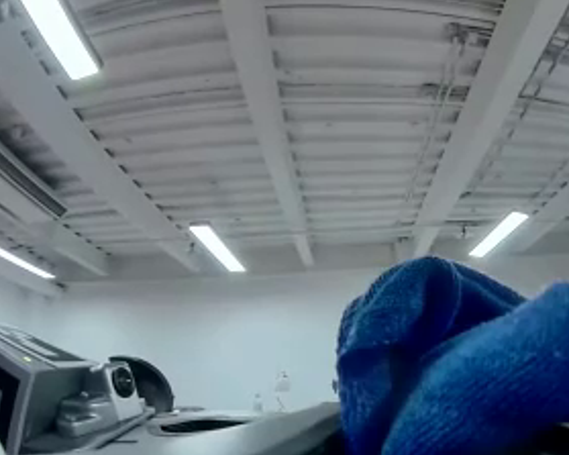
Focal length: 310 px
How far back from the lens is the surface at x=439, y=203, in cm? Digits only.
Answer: 283.2
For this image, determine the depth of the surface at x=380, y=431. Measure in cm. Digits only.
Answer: 7.2
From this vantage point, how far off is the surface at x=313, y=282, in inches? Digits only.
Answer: 164.5
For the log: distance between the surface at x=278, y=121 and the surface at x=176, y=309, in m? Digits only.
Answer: 3.194
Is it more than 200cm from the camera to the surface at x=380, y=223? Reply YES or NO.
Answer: YES
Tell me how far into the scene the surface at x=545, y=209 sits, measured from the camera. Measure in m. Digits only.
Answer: 3.004
